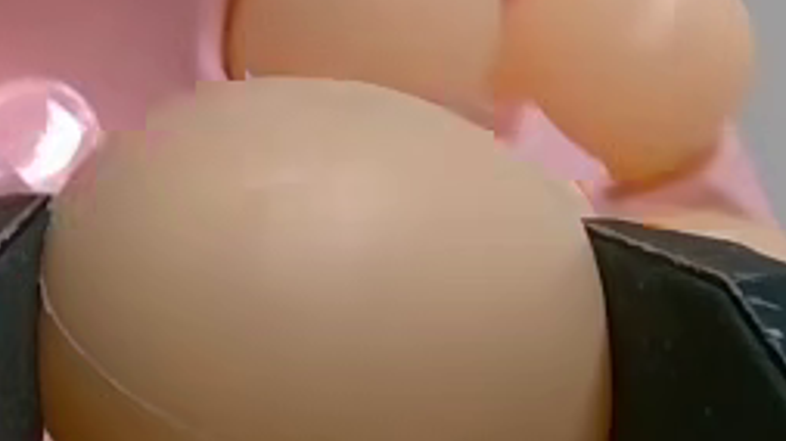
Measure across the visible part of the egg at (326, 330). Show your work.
Actual size: about 4.2 cm
Edge pixels: (41, 330), (604, 330)
Size in pixels = 604 - 41 = 563 px
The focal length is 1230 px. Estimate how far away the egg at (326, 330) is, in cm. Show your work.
Distance from the camera = focal length * actual size / size in pixels = 1230 * 4.2 / 563 = 9.2 cm
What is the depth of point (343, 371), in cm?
8.5
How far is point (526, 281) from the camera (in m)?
0.091
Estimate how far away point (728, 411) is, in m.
0.076
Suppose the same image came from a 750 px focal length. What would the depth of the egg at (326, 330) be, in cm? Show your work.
Distance from the camera = focal length * actual size / size in pixels = 750 * 4.2 / 563 = 5.6 cm
